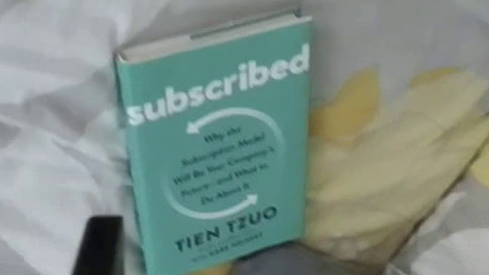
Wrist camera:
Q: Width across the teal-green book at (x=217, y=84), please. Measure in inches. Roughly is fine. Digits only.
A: 6
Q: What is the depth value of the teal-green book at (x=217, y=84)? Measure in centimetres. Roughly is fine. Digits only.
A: 61
